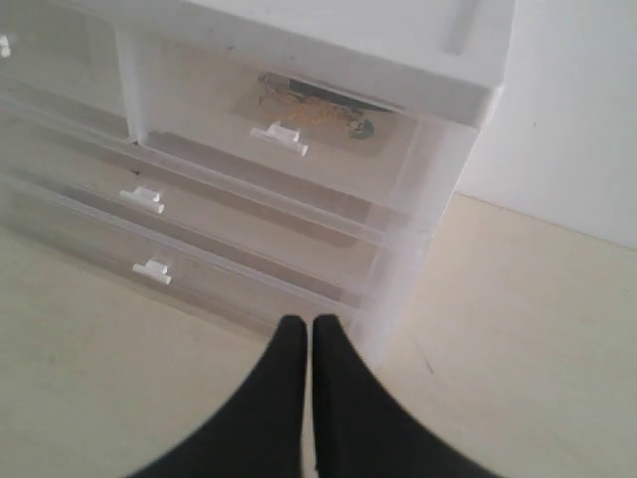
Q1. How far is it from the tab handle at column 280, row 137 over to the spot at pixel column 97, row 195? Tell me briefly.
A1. Somewhere around 6.2 inches.

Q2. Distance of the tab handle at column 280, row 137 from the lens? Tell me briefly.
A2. Maybe 10.4 inches.

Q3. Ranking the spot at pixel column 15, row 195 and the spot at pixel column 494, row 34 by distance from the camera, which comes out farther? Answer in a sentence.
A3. The spot at pixel column 15, row 195 is more distant.

